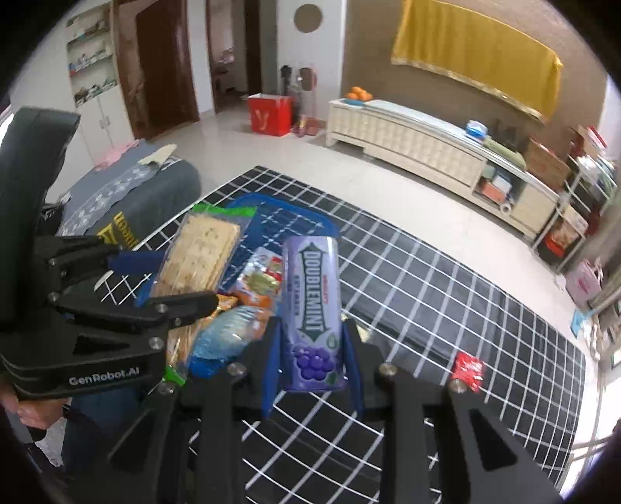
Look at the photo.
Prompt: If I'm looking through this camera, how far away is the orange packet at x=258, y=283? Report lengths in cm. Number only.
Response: 39.6

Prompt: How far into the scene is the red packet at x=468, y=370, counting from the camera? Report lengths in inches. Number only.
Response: 11.8

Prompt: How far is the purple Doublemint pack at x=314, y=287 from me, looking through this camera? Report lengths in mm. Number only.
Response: 112

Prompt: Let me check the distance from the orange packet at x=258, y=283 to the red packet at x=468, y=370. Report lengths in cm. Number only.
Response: 38.8

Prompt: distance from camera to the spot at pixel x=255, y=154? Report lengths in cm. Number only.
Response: 161.7

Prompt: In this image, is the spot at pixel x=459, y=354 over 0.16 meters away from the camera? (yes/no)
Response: Yes

